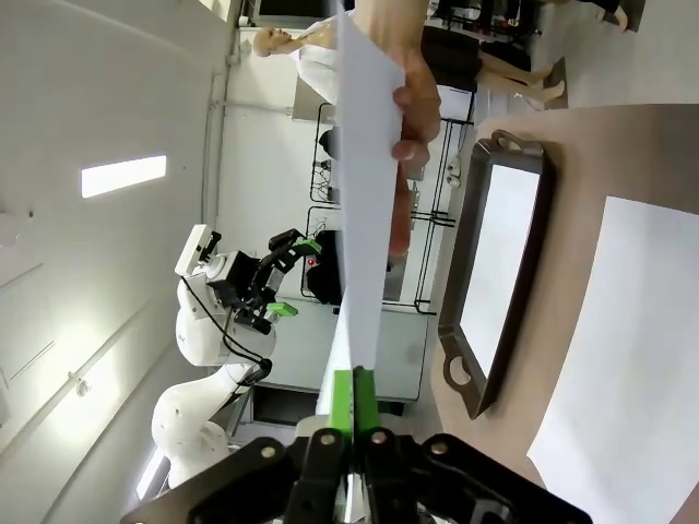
**Question:** Estimate the distance between the camera and pixel (481, 97).
**Answer:** ~11.2 feet

**Question:** Range to pixel (104, 221)?
**Answer:** ~7.4 feet

**Question:** Which object has the greater depth, pixel (184, 374) or pixel (91, 74)?
**Answer:** pixel (184, 374)

